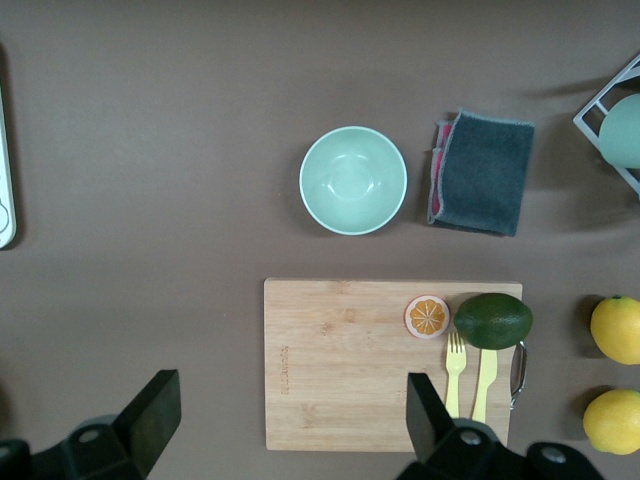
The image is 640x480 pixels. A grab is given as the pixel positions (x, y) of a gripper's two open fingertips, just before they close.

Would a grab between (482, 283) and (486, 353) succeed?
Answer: Yes

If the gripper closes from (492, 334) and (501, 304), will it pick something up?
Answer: No

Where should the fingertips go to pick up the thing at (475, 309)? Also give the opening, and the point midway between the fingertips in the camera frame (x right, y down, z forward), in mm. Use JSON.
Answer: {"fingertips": [[488, 352], [495, 283]], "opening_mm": 87, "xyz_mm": [204, 92, 464]}

